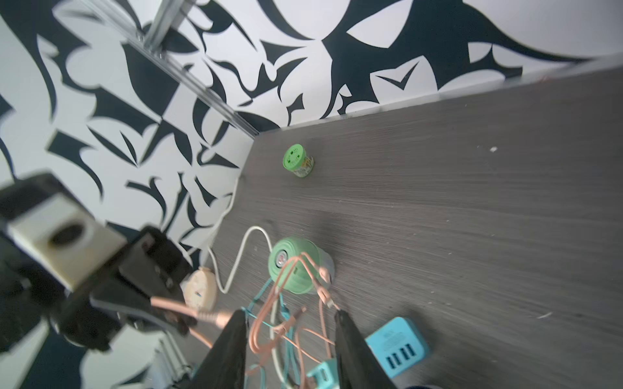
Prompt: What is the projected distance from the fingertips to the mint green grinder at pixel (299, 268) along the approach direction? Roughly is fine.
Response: It's 8 inches.

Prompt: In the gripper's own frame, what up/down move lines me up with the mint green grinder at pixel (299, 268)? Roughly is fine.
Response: It's 6 inches down.

